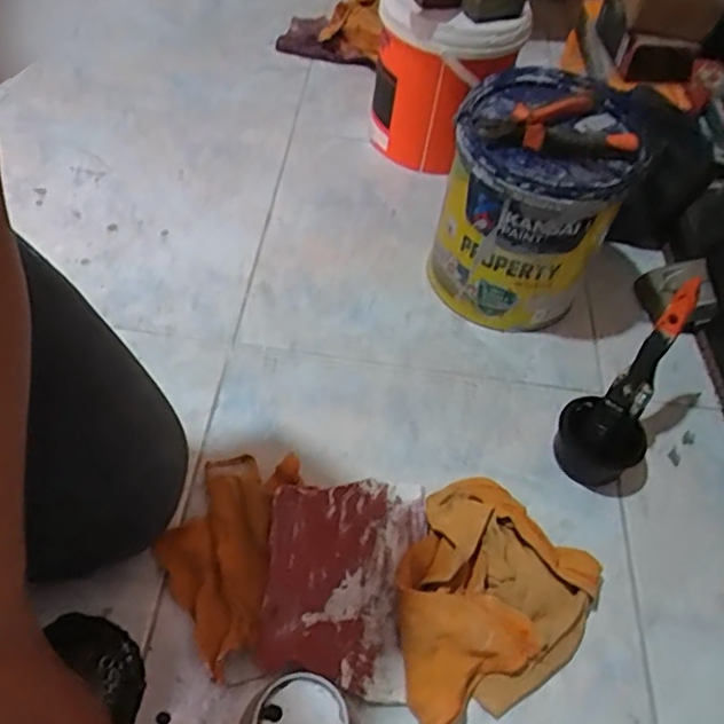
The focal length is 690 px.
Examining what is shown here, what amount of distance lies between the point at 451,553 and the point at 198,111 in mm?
763

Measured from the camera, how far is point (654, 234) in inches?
35.16

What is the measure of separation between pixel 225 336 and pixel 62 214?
27.3 cm

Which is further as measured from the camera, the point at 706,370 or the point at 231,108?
the point at 231,108

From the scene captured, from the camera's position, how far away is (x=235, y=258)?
31.62 inches

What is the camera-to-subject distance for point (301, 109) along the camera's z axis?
1.053 metres

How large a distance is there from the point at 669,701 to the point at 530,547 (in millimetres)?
157

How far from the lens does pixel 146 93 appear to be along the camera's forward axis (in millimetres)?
1019

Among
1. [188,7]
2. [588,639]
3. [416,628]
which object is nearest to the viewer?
[416,628]

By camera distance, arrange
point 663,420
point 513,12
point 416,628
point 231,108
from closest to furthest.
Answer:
point 416,628 < point 663,420 < point 513,12 < point 231,108

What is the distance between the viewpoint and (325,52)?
43.09 inches

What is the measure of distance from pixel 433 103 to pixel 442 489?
0.476 m

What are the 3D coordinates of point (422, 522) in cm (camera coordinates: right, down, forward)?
(5.1, 13.7, 58.4)

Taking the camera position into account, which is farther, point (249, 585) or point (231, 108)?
point (231, 108)

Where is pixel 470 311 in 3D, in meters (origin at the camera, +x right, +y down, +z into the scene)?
(0.121, -0.057, 0.769)

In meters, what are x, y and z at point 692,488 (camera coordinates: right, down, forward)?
(0.321, 0.123, 0.666)

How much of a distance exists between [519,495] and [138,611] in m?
0.344

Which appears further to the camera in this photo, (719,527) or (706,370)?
(706,370)

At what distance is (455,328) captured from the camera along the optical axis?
30.50 inches

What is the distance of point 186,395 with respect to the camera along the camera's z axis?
2.200 feet

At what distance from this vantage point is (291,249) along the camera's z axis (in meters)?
0.835

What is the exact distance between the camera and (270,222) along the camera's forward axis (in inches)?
34.67

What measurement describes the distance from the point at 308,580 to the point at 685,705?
314 mm
